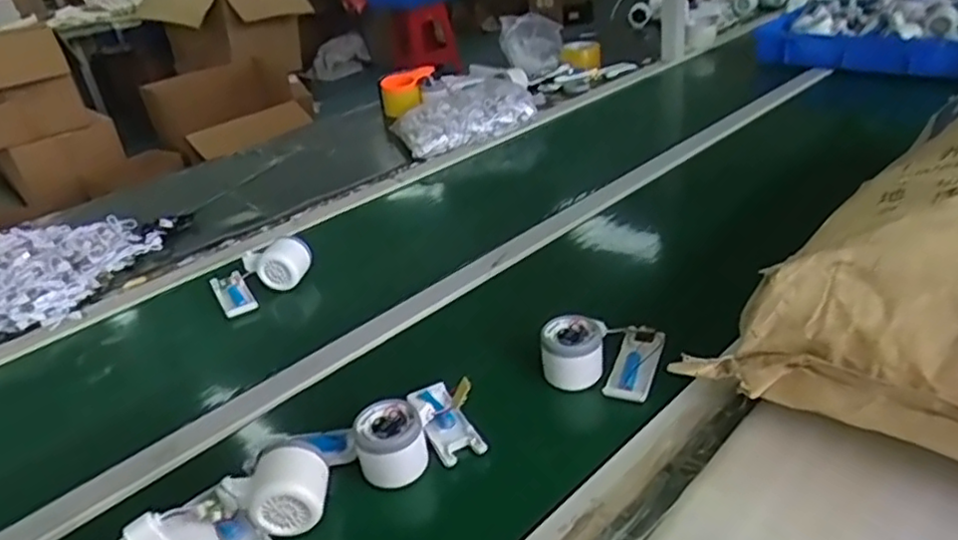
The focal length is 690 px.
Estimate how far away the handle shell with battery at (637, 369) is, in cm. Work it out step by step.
Edges: (648, 327), (622, 400)
Physical size ~ 7.7 cm
Apparent size = sqrt((648 - 622)**2 + (400 - 327)**2) = 77 px
Distance = focal length * physical size / apparent size = 690 * 7.7 / 77 = 69.0 cm
